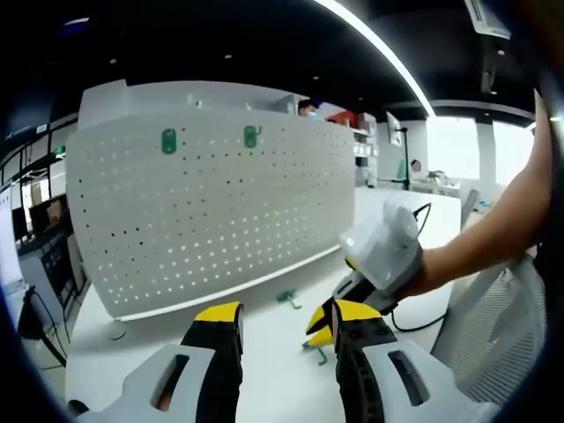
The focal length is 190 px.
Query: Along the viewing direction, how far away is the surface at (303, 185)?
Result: Approx. 43.6 centimeters
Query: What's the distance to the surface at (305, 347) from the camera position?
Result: Approx. 22.9 centimeters
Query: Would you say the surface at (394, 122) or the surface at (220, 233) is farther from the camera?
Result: The surface at (394, 122)
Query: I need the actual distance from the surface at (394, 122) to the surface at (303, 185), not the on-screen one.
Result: Approx. 205.2 centimeters
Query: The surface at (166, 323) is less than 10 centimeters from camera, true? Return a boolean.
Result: False
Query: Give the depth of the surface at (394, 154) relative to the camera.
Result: Approx. 427.2 centimeters
